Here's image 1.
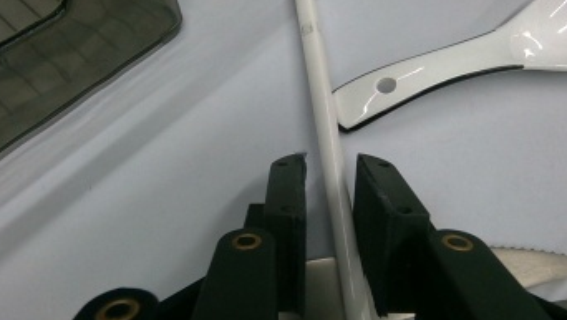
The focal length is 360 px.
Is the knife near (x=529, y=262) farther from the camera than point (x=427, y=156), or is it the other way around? point (x=427, y=156)
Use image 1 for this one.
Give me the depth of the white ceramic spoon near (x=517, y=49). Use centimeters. 12.5 centimetres
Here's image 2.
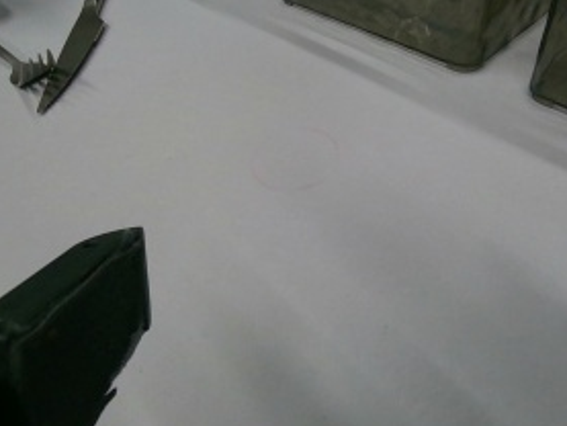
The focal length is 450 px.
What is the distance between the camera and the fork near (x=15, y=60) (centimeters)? 30.6 centimetres
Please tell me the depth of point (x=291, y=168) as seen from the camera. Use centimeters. 19.3 centimetres
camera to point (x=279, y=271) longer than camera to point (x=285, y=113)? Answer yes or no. no
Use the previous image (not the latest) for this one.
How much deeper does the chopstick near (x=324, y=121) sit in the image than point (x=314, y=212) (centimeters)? 2.2 centimetres
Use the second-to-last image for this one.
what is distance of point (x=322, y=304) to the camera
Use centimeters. 8.8 centimetres
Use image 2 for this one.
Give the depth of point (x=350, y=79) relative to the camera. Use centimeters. 22.6 centimetres
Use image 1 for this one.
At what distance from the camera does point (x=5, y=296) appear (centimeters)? 10.6 centimetres
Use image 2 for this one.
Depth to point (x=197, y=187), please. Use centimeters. 19.7 centimetres
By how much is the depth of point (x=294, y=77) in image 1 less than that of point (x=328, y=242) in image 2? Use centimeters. 2.8 centimetres
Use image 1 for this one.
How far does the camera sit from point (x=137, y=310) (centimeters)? 5.4 centimetres
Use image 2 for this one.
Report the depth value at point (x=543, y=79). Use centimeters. 18.4 centimetres
